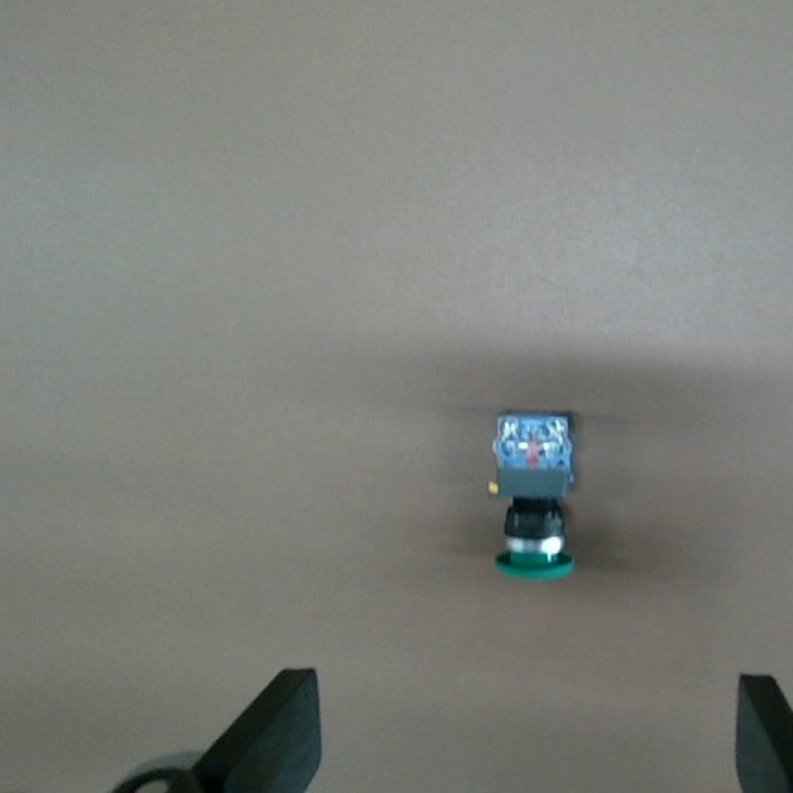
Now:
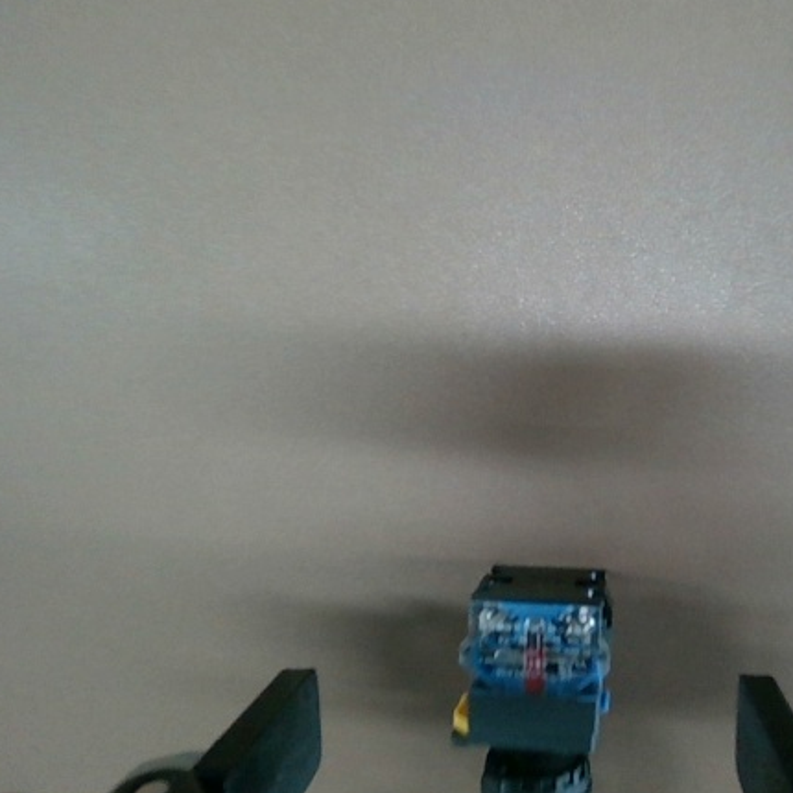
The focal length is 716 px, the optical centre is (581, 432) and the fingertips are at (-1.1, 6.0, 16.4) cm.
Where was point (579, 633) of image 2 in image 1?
[555, 433]
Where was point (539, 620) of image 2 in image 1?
[534, 426]
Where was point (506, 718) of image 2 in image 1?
[518, 480]
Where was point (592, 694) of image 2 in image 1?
[562, 465]
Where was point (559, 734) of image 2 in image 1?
[546, 488]
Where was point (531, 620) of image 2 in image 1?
[530, 426]
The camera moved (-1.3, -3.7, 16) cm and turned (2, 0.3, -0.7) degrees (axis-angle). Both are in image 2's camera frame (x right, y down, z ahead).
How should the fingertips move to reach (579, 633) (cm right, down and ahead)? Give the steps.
Match in image 1: (555, 433)
Lens distortion: small
With the camera's turn undone = (555, 433) rotated by (-2, -0.3, 0.7) degrees = (551, 458)
Parallax in y = 458 - 633 = -175 px
Pixels from centre = 458 - 432 = 26 px
Depth = (focal length * move down - pixels from centre * move ahead) / parallax = (716 * (-3.7) - 26 * 16) / (-175) = (-2649.2 - 416) / (-175) = -3065.2 / (-175) = 17.5 cm
Right of the camera = (x - centre x) * depth / focal length = (579 - 581) * 17.5 / 716 = 0.0 cm
Down from the camera = (y - centre y) * depth / focal length = (633 - 432) * 17.5 / 716 = 4.9 cm
Offset = (right, down, depth) - fingertips = (0.0, 4.9, 17.5) - (-1.1, 6.0, 16.4) = (1.1, -1.1, 1.1) cm
Between the fingers? maybe
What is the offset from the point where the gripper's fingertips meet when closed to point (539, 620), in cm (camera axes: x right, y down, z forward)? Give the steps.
Match in image 1: (534, 426)
Lens distortion: small
With the camera's turn undone = (534, 426) rotated by (-2, -0.3, 0.7) degrees = (530, 450)
Parallax in y = 450 - 620 = -170 px
Pixels from centre = 450 - 432 = 18 px
Depth = (focal length * move down - pixels from centre * move ahead) / parallax = (716 * (-3.7) - 18 * 16) / (-170) = (-2649.2 - 288) / (-170) = -2937.2 / (-170) = 17.3 cm
Right of the camera = (x - centre x) * depth / focal length = (539 - 581) * 17.3 / 716 = -1.0 cm
Down from the camera = (y - centre y) * depth / focal length = (620 - 432) * 17.3 / 716 = 4.5 cm
Offset = (right, down, depth) - fingertips = (-1.0, 4.5, 17.3) - (-1.1, 6.0, 16.4) = (0.1, -1.5, 0.9) cm
Between the fingers? maybe
